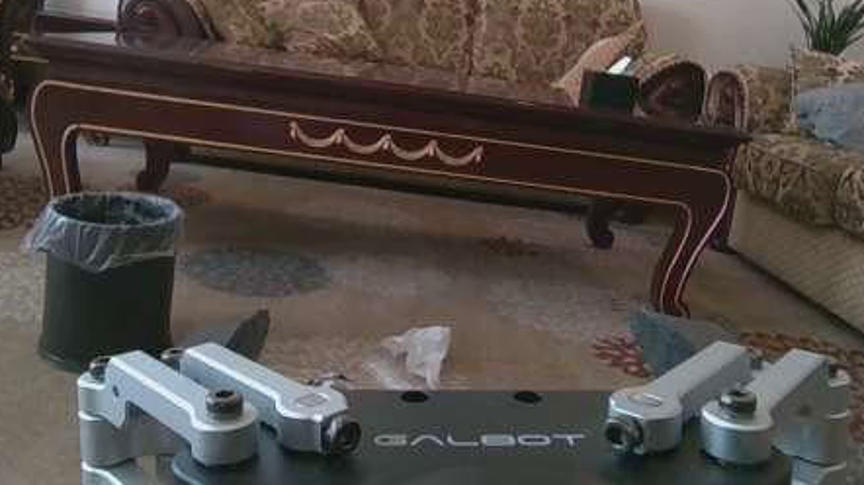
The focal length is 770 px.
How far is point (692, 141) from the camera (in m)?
1.799
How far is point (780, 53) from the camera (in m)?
3.717
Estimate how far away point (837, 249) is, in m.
2.035
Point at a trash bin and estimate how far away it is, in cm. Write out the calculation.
Pixel: (108, 241)
Opposite edges: (45, 281), (172, 281)
Span in the image = 172 - 45 = 127 px
Real span ~ 20.3 cm
Distance = focal length * real span / span in the image = 770 * 20.3 / 127 = 123.1 cm
